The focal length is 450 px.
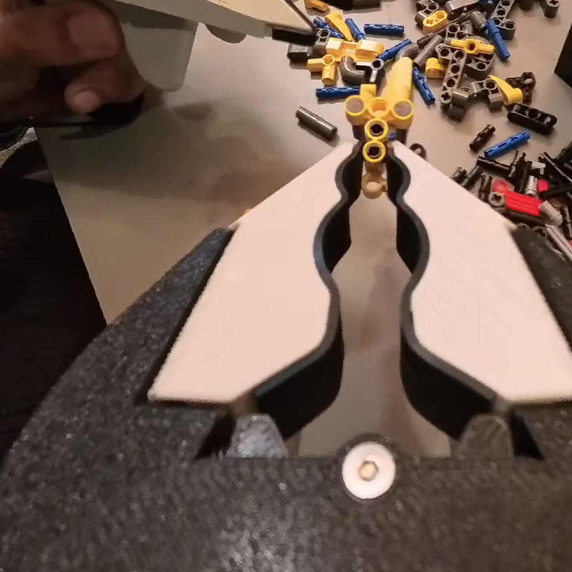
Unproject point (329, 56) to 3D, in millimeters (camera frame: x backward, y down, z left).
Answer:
(-228, -129, -24)

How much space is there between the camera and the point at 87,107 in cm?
21.4

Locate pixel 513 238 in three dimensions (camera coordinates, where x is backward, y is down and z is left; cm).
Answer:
(-8.6, -1.0, -4.8)

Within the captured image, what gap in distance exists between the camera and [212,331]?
8.1cm

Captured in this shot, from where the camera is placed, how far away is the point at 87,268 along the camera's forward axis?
0.252 metres

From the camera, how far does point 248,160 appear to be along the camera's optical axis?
9.15 inches

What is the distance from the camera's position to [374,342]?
0.191 metres

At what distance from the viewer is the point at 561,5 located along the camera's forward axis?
20.5cm

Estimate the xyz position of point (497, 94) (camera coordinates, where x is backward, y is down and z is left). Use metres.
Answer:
(-0.195, -0.097, -0.107)

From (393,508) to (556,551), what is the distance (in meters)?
0.017

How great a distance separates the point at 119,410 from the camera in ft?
0.242

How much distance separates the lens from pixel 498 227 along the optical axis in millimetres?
89

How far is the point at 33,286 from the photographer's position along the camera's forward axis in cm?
24.0
